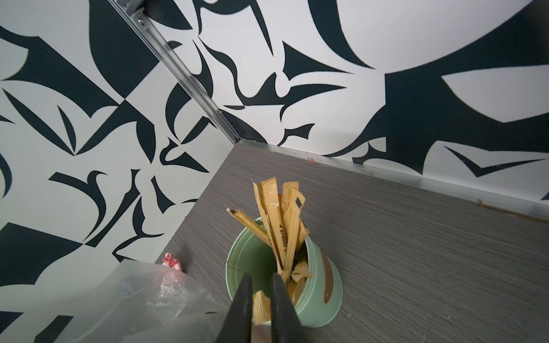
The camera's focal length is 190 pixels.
What depth does the camera see the mint-green round holder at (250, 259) at (millimeters)?
260 millimetres
The mint-green round holder sideways from the fingers: how far (millimeters)?
left: 20 millimetres
